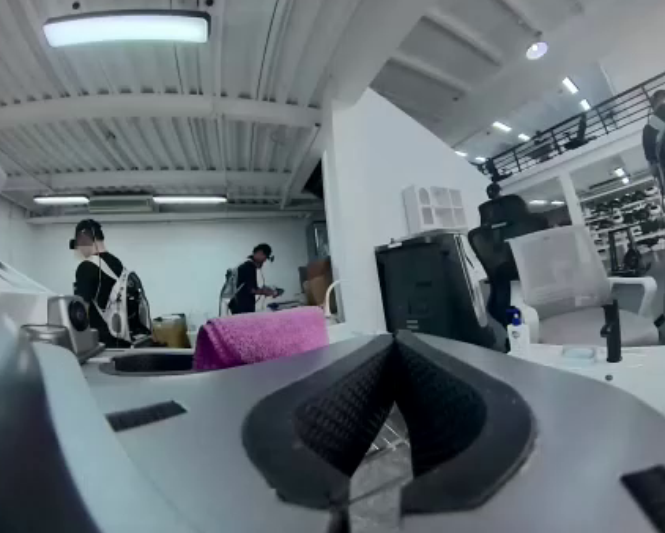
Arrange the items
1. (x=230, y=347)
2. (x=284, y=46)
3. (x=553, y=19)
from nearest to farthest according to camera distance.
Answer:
(x=230, y=347) < (x=284, y=46) < (x=553, y=19)

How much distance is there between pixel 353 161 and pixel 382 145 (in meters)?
1.480

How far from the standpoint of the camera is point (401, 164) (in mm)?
3053

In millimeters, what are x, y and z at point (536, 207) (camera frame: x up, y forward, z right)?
(1247, 4249, 4833)

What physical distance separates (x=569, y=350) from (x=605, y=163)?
6.127m

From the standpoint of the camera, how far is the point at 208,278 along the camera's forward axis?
437.6 cm

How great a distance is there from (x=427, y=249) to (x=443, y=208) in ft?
6.071

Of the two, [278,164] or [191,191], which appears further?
[191,191]

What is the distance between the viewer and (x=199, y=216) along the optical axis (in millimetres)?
4280

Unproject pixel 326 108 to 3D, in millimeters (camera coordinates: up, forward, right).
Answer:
(1412, 1889, -111)

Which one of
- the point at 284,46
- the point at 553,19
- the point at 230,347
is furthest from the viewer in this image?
the point at 553,19

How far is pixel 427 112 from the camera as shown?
214.28 inches

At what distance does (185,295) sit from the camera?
4241 millimetres

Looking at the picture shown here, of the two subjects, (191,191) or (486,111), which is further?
(486,111)

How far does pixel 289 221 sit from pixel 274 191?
653 mm

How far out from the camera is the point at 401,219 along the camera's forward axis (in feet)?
9.739

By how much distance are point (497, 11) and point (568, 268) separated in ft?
19.907

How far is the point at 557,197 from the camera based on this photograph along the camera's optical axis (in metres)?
3.751

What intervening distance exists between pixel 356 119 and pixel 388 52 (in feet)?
2.221

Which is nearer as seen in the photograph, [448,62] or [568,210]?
[568,210]

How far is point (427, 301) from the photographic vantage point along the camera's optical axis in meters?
1.506

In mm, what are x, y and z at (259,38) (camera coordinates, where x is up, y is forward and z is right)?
(1630, 1320, -665)

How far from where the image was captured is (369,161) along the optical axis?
9.368ft
